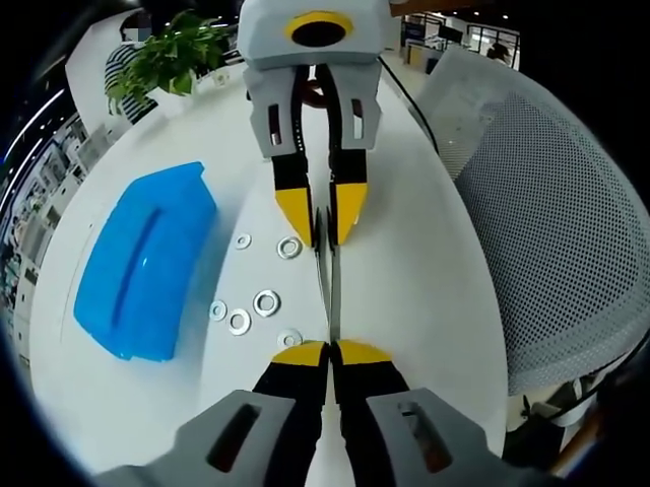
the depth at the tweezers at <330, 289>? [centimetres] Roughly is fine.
Approximately 14 cm.
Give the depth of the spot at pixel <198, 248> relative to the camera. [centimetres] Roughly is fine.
16 cm or so.
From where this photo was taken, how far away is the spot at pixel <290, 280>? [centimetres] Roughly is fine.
Looks like 15 cm.
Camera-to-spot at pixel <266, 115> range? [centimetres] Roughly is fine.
Its depth is about 11 cm.
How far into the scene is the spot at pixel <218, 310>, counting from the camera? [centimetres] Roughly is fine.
14 cm or so.
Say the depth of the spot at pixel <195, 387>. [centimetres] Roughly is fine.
Roughly 10 cm.
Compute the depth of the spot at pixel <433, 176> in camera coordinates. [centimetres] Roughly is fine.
I'd estimate 20 cm.
